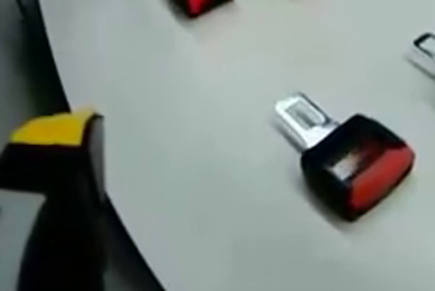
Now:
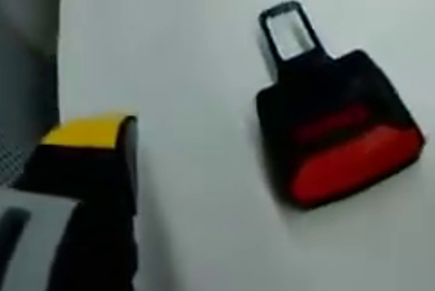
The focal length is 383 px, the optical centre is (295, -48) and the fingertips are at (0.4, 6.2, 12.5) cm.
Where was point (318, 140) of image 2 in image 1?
[356, 166]
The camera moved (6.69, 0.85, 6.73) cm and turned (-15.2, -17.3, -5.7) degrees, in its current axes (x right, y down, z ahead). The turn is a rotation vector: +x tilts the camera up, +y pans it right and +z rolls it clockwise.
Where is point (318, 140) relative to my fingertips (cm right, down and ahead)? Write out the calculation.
Same point in image 1: (356, 166)
Lens distortion: significant, but it mostly cancels in the depth
Corrected for the turn = (356, 166) rotated by (15.2, 17.3, 5.7) degrees = (454, 69)
Shift in x = 454 - 318 = 136 px
Pixels from centre = 454 - 295 = 159 px
Depth = (focal length * move right - pixels from centre * move ahead) / shift = (383 * 6.69 - 159 * 6.73) / 136 = (2562.27 - 1070.07) / 136 = 1492.2 / 136 = 11.0 cm
Right of the camera: about 0.7 cm
Down from the camera: about 5.9 cm
From the fingertips = (right, down, depth) - fingertips = (0.7, 5.9, 11.0) - (0.4, 6.2, 12.5) = (0.3, -0.3, -1.5) cm
Between the fingers? yes
